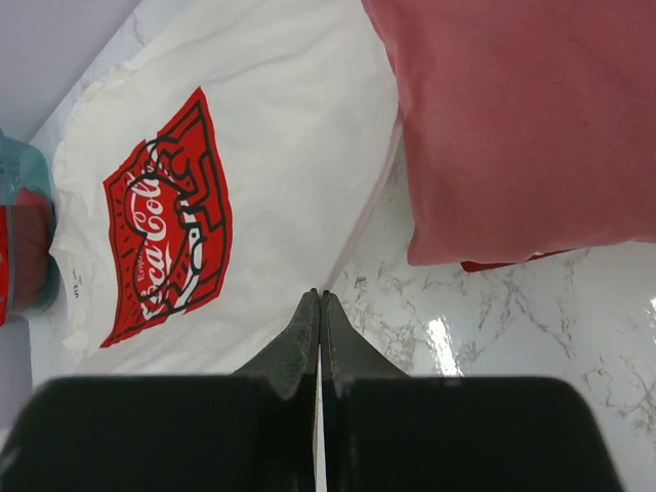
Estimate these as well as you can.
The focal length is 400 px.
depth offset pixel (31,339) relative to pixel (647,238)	58.7 cm
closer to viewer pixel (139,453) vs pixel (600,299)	Pixel (139,453)
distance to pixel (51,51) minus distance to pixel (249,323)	22.9 cm
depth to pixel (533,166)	18.5 cm
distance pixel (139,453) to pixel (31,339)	91.6 cm
